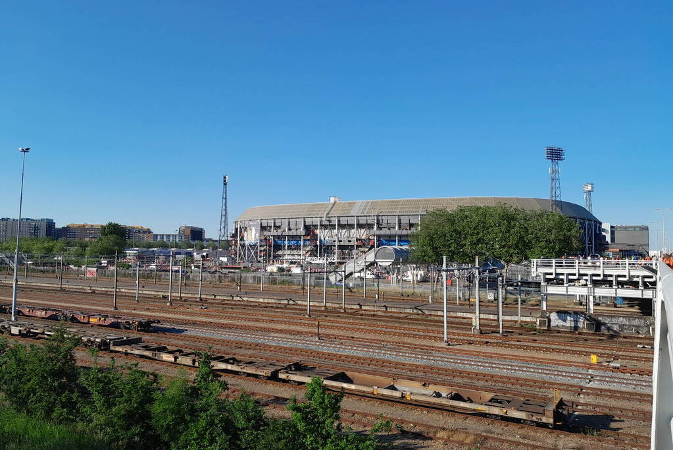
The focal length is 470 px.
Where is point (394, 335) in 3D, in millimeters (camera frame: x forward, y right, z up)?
(29234, 3595, -6823)

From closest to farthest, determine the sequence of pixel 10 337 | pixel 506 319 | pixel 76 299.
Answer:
pixel 10 337
pixel 506 319
pixel 76 299

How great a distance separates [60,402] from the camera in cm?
1361

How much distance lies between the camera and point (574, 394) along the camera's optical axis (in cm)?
1747

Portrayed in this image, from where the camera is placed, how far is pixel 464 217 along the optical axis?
56062 mm

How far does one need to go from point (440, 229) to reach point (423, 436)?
42.2m

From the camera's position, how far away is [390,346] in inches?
1018

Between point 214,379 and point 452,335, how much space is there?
1963cm

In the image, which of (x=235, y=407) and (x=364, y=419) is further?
(x=364, y=419)

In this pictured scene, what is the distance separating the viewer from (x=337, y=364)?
2181cm

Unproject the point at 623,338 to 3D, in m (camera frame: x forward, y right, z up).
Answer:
(28.36, 17.32, -6.86)

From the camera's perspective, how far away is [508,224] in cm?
5303

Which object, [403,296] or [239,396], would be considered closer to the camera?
[239,396]

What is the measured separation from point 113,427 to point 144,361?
10.8m

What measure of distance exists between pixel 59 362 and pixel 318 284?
171ft

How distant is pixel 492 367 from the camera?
21250 millimetres

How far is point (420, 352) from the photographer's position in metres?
24.3

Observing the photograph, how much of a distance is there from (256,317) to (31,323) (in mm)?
15022

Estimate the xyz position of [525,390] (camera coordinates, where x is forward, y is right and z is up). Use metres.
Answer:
(17.86, 7.19, -6.26)

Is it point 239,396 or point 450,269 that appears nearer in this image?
point 239,396

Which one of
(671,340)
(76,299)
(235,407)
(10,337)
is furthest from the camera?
(76,299)

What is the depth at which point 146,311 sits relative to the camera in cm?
4028

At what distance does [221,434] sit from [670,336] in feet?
30.4
